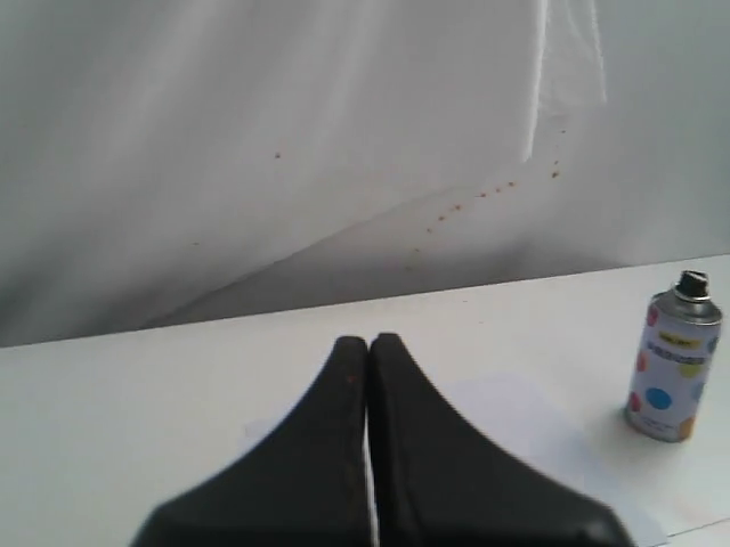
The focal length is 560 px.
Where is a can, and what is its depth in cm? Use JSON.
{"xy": [680, 336], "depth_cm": 49.2}
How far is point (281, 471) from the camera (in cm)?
6.6
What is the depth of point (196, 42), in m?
0.62
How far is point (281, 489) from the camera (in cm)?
6.1
